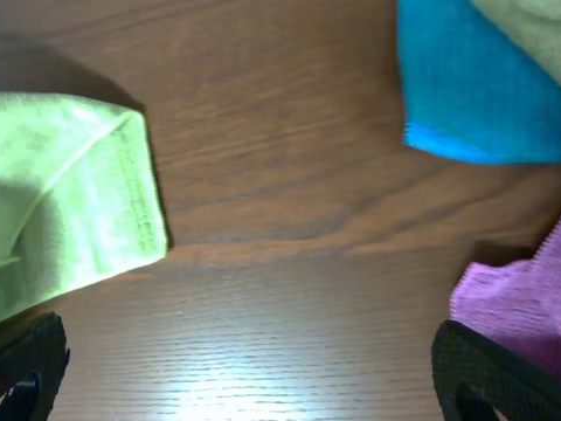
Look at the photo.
the purple cloth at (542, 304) distance (gripper tips):
0.191 metres
